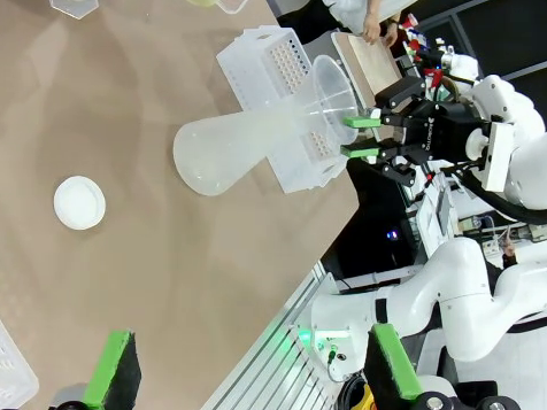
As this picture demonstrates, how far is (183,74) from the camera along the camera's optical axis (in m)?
0.587

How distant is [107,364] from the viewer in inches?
4.41

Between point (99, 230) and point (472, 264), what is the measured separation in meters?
0.655

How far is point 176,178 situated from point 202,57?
0.242 m

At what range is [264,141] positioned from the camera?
480 millimetres

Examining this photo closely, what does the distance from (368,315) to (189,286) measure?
0.493 m

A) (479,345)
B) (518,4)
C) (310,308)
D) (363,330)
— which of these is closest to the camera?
(479,345)

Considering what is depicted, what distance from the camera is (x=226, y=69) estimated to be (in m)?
0.672

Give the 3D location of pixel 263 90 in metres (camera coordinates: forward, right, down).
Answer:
(0.660, -0.015, -0.187)

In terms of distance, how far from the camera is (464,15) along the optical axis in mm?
4088

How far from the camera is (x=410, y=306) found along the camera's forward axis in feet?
2.602

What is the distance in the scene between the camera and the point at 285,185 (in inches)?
28.14

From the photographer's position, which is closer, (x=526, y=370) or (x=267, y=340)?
(x=267, y=340)

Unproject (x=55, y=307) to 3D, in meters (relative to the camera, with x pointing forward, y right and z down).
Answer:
(0.333, -0.197, 0.092)

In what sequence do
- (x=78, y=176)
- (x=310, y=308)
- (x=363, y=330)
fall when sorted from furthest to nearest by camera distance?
(x=310, y=308)
(x=363, y=330)
(x=78, y=176)

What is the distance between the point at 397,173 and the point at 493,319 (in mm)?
408

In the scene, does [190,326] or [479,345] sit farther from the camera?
[479,345]

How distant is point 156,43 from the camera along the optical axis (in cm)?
55.6

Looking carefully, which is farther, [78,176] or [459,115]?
[459,115]

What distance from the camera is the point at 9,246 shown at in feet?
1.026

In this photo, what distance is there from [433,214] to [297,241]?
1682 millimetres

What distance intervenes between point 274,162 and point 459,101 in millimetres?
330

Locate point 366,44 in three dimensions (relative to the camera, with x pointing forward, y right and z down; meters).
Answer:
(2.075, 0.498, -0.859)
